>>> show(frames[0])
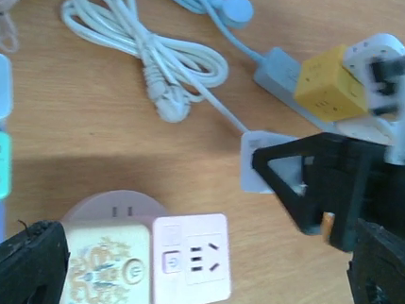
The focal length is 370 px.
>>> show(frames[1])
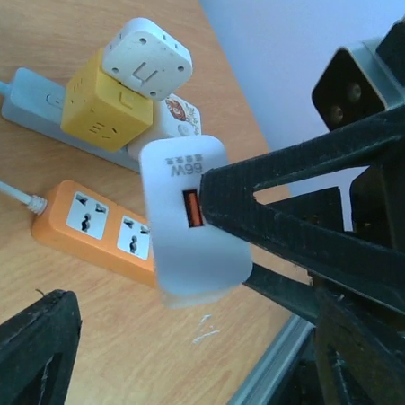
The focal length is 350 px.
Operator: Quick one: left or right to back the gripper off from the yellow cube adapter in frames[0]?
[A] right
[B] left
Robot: B
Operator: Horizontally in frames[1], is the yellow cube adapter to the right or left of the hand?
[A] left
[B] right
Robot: A
